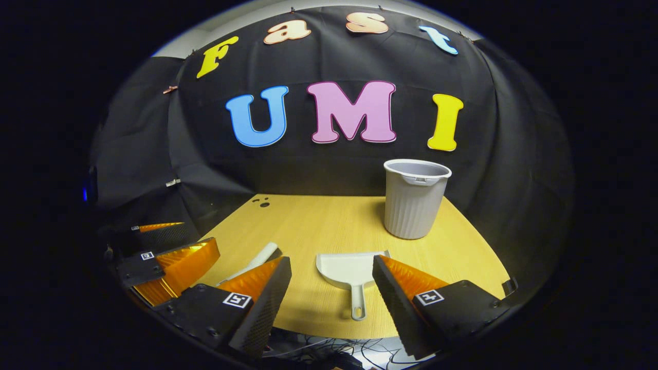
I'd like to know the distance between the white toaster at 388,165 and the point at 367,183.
no white toaster in view

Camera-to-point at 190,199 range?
62.7 centimeters

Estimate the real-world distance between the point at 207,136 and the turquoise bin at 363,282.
not in the image

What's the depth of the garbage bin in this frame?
40.4 centimeters

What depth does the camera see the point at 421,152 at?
60.2 centimeters

